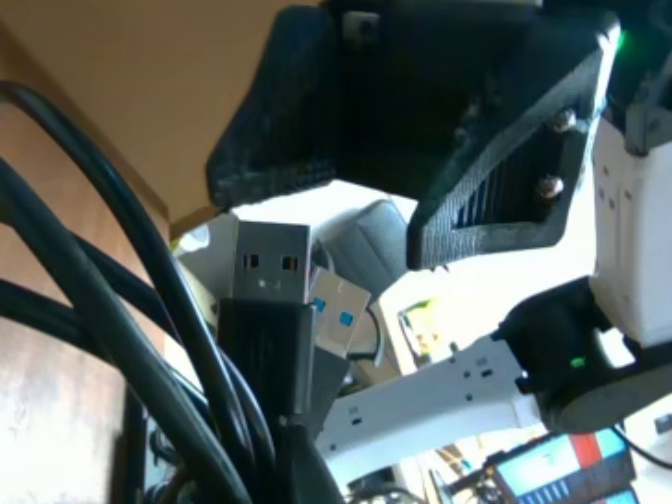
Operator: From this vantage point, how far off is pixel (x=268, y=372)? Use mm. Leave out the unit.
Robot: 98
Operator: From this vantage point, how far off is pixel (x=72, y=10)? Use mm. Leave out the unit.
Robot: 745
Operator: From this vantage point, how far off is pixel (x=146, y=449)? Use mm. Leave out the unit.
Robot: 556
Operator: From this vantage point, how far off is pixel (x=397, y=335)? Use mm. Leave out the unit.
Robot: 3705
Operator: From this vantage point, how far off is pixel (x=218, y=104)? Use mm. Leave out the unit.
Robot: 864
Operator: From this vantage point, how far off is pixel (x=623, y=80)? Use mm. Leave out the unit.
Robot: 284
